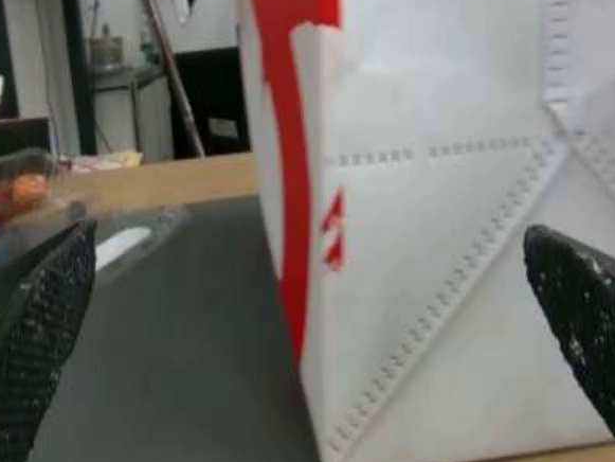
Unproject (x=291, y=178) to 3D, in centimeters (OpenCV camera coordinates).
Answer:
(-0.7, -1.7, 21.5)

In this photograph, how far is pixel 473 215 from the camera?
0.600ft

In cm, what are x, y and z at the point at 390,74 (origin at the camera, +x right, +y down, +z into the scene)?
(2.6, -3.9, 16.9)

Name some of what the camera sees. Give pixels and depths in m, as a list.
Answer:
- takeout bag (495, 149): 0.180 m

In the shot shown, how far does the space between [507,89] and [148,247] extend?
1.171 ft

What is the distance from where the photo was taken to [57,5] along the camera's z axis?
1288mm

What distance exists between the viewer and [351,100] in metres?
0.169

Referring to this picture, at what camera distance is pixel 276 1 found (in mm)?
209

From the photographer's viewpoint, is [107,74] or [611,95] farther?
[107,74]

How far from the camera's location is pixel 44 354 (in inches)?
3.63

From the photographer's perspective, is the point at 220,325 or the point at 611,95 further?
the point at 220,325

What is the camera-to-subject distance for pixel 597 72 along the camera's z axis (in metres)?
0.181

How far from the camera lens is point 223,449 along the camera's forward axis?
0.220 metres

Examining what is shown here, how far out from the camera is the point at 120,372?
0.925 feet

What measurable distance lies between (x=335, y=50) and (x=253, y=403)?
141 millimetres

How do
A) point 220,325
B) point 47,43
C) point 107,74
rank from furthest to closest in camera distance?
1. point 107,74
2. point 47,43
3. point 220,325

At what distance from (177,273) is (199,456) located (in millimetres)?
198

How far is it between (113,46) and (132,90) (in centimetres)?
18.1
